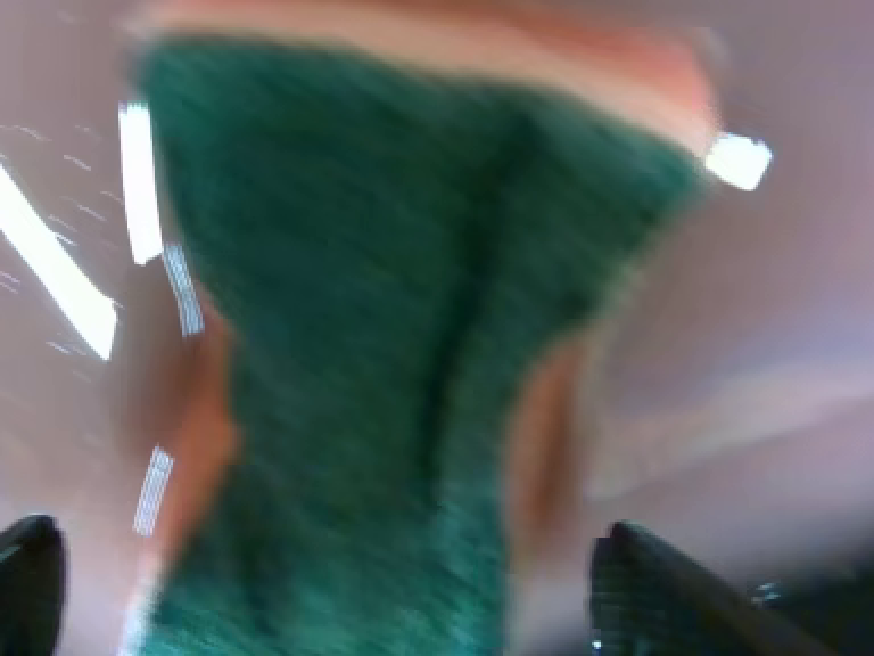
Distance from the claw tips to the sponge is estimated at 5.7 cm.
